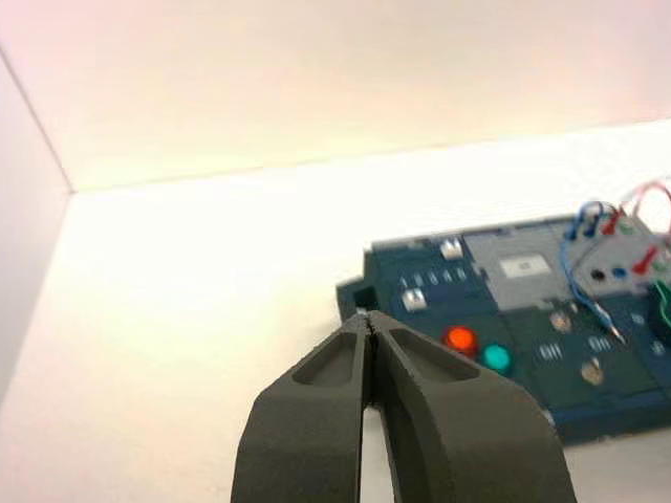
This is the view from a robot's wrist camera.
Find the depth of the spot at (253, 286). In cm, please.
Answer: 56.5 cm from the camera.
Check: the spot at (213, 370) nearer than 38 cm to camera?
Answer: No
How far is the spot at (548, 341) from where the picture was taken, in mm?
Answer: 407 mm, roughly.
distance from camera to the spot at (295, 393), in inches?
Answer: Roughly 3.3 in from the viewpoint.
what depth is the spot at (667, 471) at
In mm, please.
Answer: Its depth is about 410 mm.
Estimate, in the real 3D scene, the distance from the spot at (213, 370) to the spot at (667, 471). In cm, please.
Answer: My estimate is 44.9 cm.
